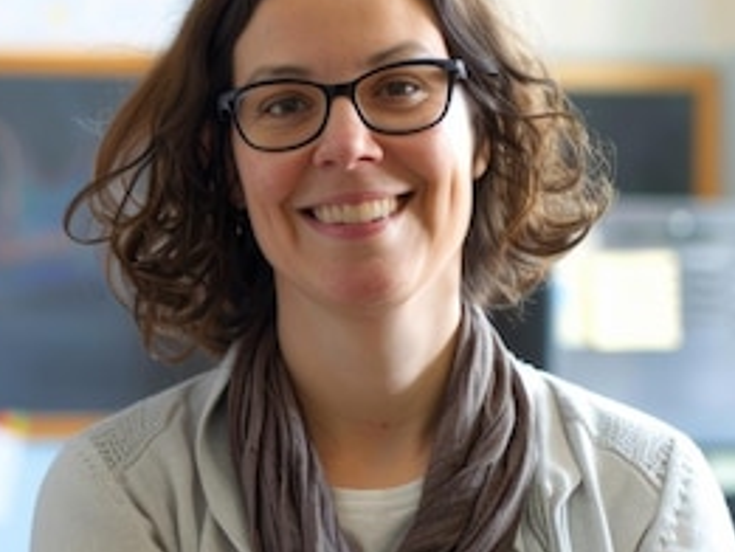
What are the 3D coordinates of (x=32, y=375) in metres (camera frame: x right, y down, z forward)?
(-0.75, 0.22, 4.32)

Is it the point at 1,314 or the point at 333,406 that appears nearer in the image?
the point at 333,406

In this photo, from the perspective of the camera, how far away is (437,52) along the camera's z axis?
1472 millimetres

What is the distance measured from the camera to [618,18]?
470cm

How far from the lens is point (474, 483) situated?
1.46 meters

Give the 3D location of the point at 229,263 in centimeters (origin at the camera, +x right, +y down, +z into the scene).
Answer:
(-12, -1, 163)

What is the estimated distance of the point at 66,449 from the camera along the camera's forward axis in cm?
152

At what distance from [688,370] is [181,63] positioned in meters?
2.74

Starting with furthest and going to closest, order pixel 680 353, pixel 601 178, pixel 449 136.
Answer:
pixel 680 353 > pixel 601 178 > pixel 449 136

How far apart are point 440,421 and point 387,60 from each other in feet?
0.92

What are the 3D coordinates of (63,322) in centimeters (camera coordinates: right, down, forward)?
(-68, 10, 434)

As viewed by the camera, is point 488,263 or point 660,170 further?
point 660,170

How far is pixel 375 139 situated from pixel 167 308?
0.30 m

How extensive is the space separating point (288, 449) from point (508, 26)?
38 centimetres

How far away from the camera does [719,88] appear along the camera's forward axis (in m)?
4.71

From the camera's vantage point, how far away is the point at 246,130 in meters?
1.46

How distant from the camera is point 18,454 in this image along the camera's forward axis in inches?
169

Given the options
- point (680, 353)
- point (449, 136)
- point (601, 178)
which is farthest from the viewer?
point (680, 353)

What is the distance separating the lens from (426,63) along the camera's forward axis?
57.1 inches

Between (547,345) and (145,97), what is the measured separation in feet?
8.11

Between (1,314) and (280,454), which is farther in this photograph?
(1,314)

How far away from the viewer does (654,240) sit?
416 centimetres

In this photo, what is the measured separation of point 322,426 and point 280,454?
0.07m
